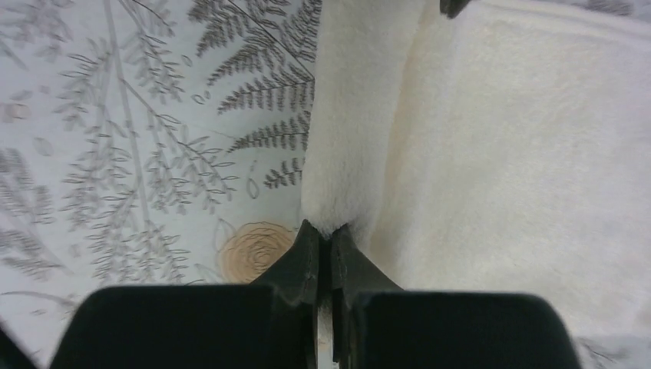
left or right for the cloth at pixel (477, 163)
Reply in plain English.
My answer: right.
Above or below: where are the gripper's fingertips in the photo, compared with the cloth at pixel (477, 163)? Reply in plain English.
In the photo, the gripper's fingertips are below the cloth at pixel (477, 163).
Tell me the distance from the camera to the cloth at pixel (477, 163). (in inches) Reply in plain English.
It's roughly 6.3 in from the lens.
